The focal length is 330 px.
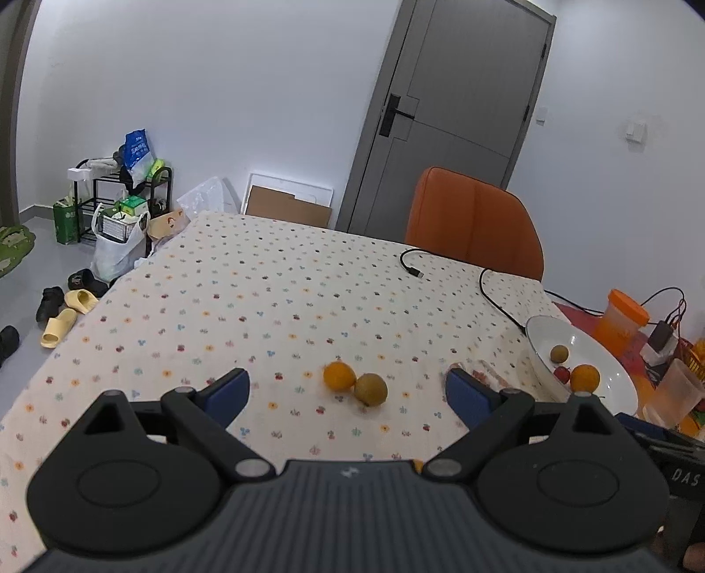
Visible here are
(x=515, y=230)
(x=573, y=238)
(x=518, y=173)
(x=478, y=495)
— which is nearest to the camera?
(x=478, y=495)

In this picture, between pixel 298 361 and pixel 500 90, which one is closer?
pixel 298 361

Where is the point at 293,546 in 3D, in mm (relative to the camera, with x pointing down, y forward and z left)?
(39, 39, 9)

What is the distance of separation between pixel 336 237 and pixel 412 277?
0.498 ft

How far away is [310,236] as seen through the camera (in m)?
0.544

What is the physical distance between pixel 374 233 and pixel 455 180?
1.145 m

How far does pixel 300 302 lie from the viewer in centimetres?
37.0

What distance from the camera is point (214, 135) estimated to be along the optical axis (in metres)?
1.541

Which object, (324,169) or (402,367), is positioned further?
(324,169)

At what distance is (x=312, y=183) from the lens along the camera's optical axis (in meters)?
1.728

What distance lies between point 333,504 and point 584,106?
69.10 inches

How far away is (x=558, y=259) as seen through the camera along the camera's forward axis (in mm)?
1245

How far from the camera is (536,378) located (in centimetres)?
35.7

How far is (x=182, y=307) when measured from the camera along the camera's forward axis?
30.2 cm

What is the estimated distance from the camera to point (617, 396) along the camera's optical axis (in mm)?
331

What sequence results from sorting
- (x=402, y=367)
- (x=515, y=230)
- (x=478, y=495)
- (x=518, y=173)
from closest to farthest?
(x=478, y=495) → (x=402, y=367) → (x=515, y=230) → (x=518, y=173)

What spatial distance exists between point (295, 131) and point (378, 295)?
4.809ft

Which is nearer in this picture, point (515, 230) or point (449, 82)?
point (515, 230)

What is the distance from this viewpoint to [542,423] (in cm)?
8.1

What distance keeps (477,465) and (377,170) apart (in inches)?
69.92

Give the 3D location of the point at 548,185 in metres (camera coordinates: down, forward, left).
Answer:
(-0.535, 1.346, -0.986)

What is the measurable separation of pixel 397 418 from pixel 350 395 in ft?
0.146

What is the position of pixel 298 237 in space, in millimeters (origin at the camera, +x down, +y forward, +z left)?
(-91, 526, 84)
